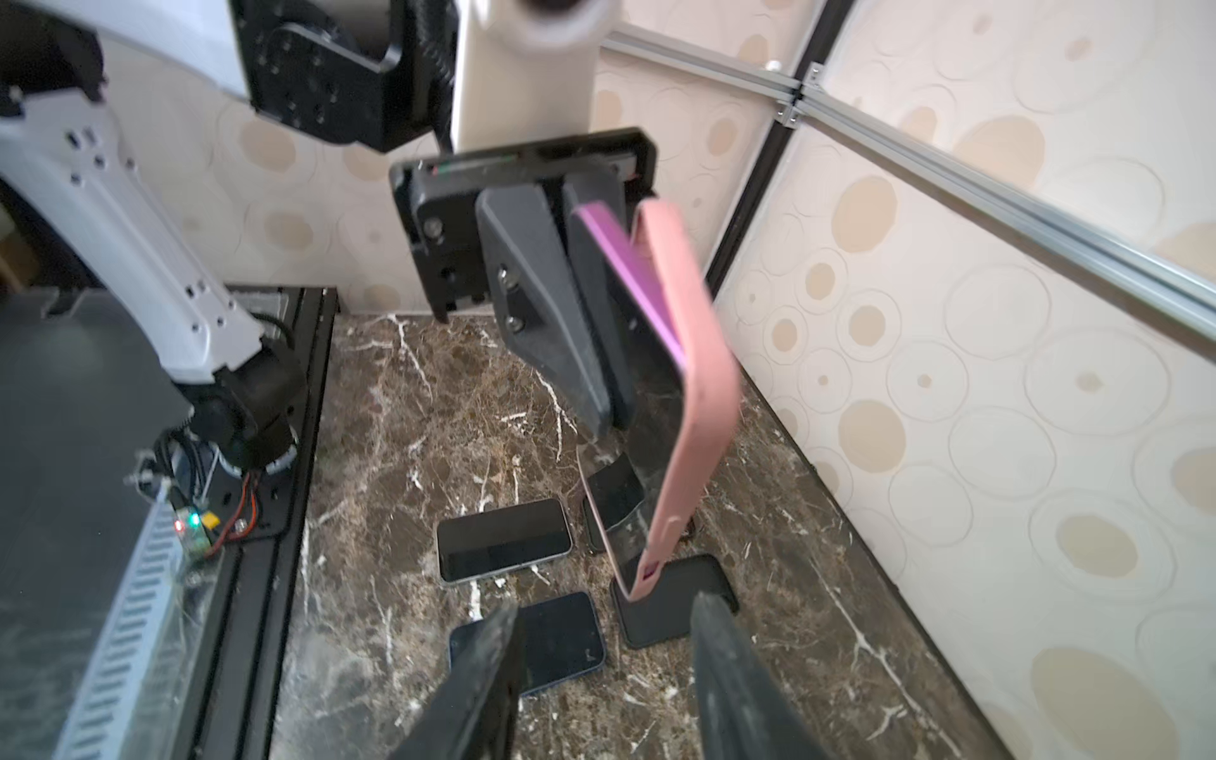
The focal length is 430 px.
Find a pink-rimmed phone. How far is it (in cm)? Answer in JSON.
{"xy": [669, 476], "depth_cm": 9.4}
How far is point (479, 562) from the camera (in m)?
0.46
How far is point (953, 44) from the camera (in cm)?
53.4
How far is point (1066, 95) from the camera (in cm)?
44.3
